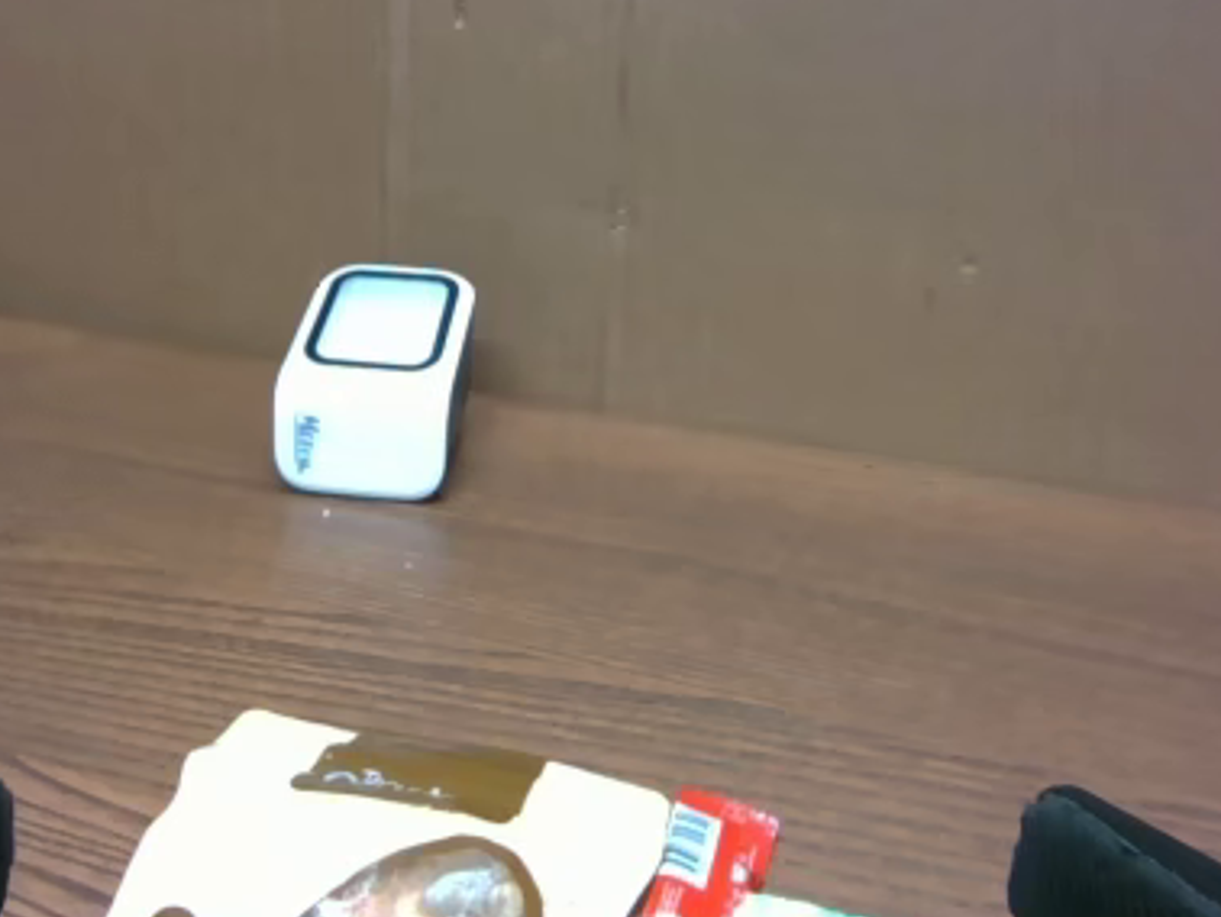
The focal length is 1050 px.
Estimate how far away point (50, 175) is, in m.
0.732
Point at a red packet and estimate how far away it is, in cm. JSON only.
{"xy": [725, 831], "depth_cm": 33.1}
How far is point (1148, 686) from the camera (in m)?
0.413
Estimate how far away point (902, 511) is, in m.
0.538
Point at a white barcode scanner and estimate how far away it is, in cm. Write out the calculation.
Location: (373, 385)
Endpoints: (284, 373), (464, 389)
Size in the image = sqrt((464 - 284)**2 + (389 - 373)**2) = 181 px
Real size ~ 9.1 cm
Depth = focal length * real size / size in the image = 1050 * 9.1 / 181 = 52.8 cm
